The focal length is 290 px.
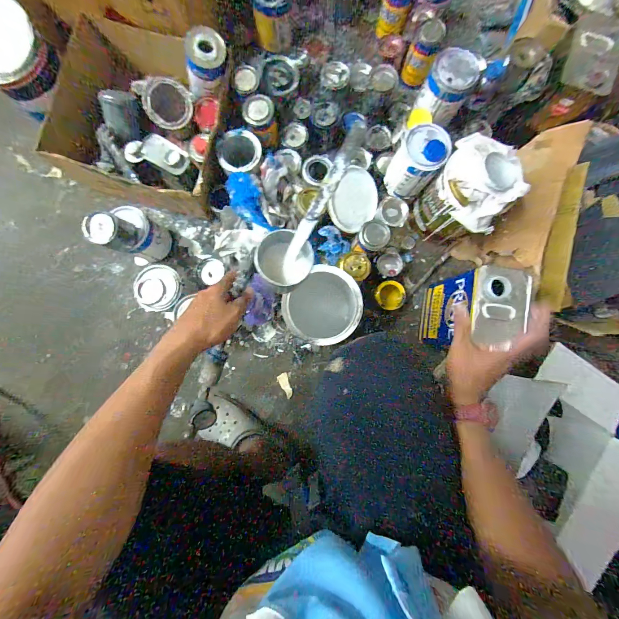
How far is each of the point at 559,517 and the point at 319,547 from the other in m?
0.71

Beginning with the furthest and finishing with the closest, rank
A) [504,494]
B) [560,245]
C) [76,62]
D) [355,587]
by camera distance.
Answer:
[76,62] > [560,245] > [504,494] > [355,587]

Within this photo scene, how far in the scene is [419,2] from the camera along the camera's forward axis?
0.73 m

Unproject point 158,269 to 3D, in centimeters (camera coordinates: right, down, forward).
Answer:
(-34.0, -9.0, 65.6)

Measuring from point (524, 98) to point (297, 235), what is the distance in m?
0.68

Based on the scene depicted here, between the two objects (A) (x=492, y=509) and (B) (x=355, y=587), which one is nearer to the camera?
(B) (x=355, y=587)

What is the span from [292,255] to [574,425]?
2.508 feet

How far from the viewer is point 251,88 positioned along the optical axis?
2.256 feet

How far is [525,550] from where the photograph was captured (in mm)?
316

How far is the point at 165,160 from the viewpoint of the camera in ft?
2.02

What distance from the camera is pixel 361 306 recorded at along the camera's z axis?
1.951ft

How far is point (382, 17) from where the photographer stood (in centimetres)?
76.9

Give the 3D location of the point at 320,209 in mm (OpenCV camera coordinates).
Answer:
(13, -123, 357)

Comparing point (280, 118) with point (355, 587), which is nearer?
point (355, 587)

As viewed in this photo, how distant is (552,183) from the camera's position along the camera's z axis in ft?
2.01

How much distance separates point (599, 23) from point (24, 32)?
1233 mm

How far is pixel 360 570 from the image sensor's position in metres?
0.27

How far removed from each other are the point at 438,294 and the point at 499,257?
0.18 m

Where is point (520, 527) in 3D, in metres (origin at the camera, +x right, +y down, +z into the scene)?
(0.237, 0.245, 0.327)

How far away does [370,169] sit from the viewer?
749mm

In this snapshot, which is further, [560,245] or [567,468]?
[567,468]

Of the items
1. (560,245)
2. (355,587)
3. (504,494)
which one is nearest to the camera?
(355,587)

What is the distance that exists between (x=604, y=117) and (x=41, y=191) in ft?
4.74
